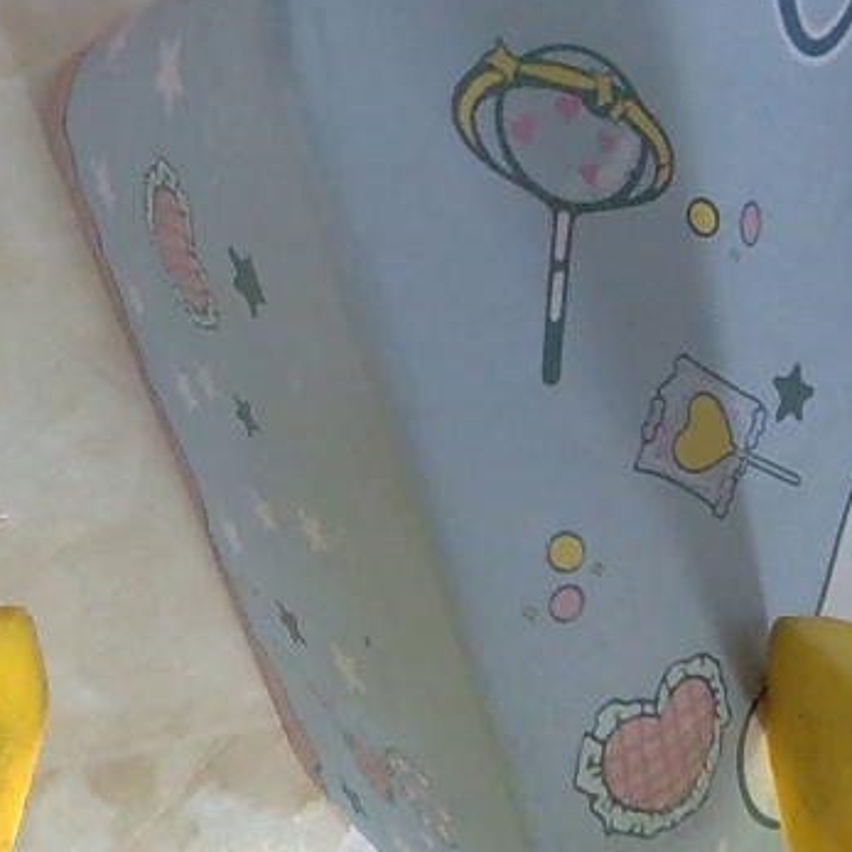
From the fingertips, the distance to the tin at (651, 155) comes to 2 in.
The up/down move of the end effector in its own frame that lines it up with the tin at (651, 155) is 2 in up.
